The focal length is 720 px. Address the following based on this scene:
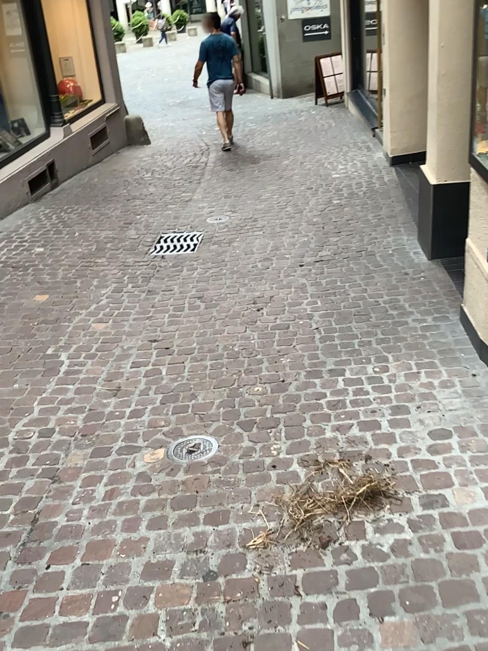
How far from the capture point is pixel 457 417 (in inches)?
112

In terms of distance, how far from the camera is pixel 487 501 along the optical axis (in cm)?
232

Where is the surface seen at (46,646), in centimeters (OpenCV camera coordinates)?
(-55, 90, 202)

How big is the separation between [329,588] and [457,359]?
63.6 inches

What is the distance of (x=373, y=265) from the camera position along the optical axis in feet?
15.4

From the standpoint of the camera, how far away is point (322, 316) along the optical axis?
13.2ft

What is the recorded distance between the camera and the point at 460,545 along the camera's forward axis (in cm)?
214

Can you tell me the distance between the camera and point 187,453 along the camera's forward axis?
286 cm

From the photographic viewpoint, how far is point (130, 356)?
380 cm

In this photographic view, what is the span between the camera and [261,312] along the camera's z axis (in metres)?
4.17

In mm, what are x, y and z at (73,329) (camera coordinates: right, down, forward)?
(-989, 24, 4213)

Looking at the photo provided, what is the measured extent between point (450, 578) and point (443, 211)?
2.91 m

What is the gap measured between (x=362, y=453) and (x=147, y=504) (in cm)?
82

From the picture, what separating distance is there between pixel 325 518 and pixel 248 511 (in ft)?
0.89

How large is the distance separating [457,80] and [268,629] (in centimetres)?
337

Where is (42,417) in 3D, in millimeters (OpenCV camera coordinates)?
(-908, 415, 3283)

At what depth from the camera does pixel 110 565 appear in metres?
2.30

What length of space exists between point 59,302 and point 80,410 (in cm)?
149
